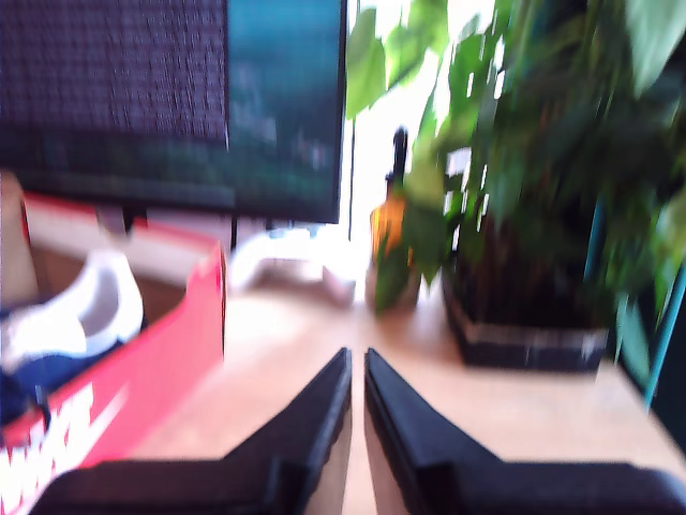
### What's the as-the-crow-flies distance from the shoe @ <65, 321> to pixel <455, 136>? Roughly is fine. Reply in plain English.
Just about 12 in.

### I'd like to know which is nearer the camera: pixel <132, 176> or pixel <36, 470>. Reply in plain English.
That would be pixel <36, 470>.

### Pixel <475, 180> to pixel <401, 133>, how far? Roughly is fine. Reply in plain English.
Roughly 5 in.

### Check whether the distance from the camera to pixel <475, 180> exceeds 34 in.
Nope.

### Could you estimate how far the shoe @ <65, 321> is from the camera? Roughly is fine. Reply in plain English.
12 in.

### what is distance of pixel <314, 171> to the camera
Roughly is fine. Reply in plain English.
Looks like 17 in.

